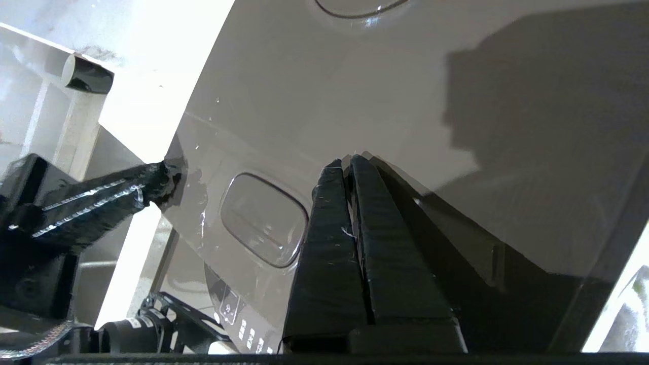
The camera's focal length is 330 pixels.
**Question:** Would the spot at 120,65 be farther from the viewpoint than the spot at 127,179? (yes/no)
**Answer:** Yes.

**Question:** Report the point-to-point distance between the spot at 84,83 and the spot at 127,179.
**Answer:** It comes to 93.9 cm.

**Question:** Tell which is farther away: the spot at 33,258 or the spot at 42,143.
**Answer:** My answer is the spot at 42,143.

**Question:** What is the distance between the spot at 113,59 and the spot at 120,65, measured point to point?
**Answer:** About 1.3 cm apart.

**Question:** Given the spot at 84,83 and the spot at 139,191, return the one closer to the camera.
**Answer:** The spot at 139,191 is nearer.

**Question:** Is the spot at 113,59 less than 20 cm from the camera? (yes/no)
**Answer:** No.

